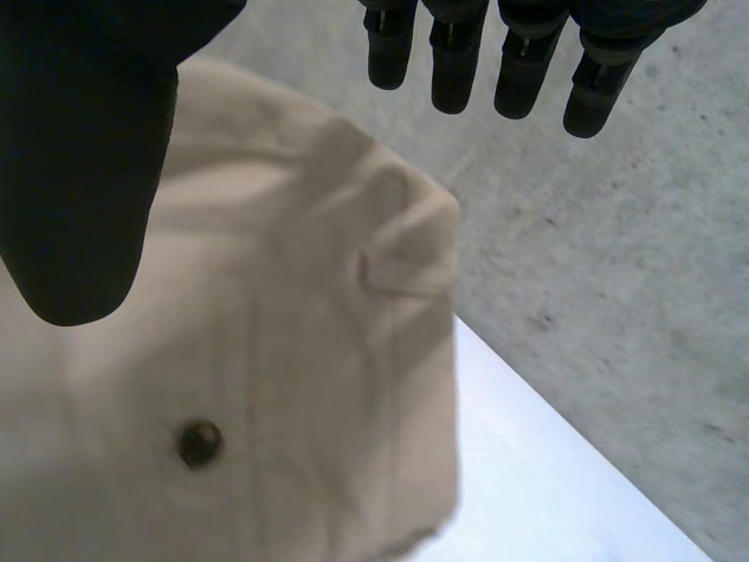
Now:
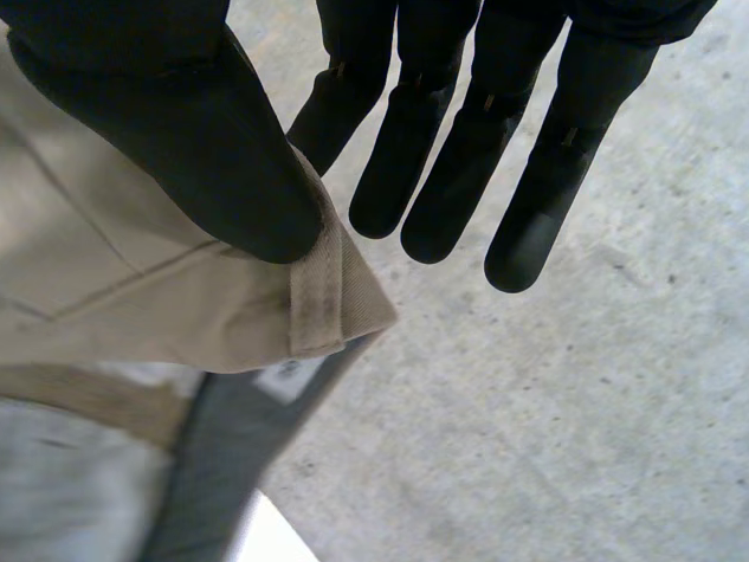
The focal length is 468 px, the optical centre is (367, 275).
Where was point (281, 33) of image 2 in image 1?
out of view
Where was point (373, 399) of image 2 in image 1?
[628, 233]
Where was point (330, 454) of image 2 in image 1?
[573, 304]
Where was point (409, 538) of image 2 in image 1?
[687, 395]
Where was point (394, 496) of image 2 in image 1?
[663, 347]
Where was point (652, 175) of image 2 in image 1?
out of view
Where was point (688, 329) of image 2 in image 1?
out of view
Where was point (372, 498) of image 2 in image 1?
[631, 351]
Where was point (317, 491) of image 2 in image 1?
[559, 346]
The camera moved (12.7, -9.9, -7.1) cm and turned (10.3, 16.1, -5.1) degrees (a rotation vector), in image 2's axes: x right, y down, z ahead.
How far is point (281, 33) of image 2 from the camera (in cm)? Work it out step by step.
In image 1: out of view, so can't triangulate
Depth by eye ≈ 74.5 cm
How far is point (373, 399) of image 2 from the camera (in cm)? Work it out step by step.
In image 1: (628, 233)
Lens distortion: small
Without the rotation = (628, 233) rotated by (-10.3, -16.1, 5.1) degrees = (475, 333)
Parallax in x = 475 − 373 = 102 px
Pixels from centre = 475 − 367 = 108 px
Depth = (focal length × move right − pixels from centre × move ahead) / parallax = (468 × 12.7 − 108 × (-7.1)) / 102 = (5943.6 − (-766.8)) / 102 = 6710.4 / 102 = 65.8 cm
